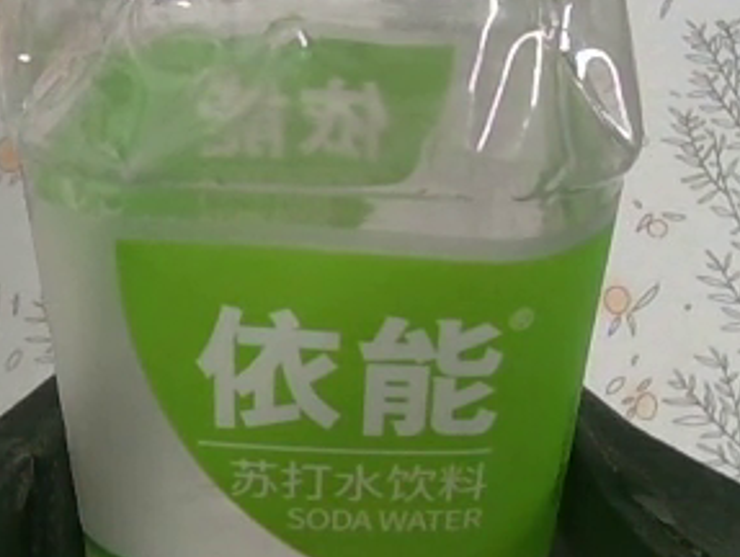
Operator: i need the depth for the green-label bottle at pixel (323, 284)
In centimeters, please. Tell me briefly.
Robot: Its depth is about 9 cm.
Operator: Judging from the image, how far is the spot at (70, 357) from the green-label bottle at pixel (323, 284)? In centimeters, please. Tell me briefly.
Robot: They're about 3 cm apart.
Operator: distance from the spot at (212, 486) to the spot at (542, 519)? In centimeters, please. Tell me briefly.
Robot: It's about 3 cm.
Operator: Okay, the spot at (542, 519) versus the spot at (295, 156): which one's closer to the camera? Tell me briefly.
Robot: That would be the spot at (295, 156).
Operator: If you measured straight from the spot at (83, 323) to the spot at (318, 55) with a ruler, what would you get? In centimeters, please. Tell me briefly.
Robot: About 3 cm, straight-line.
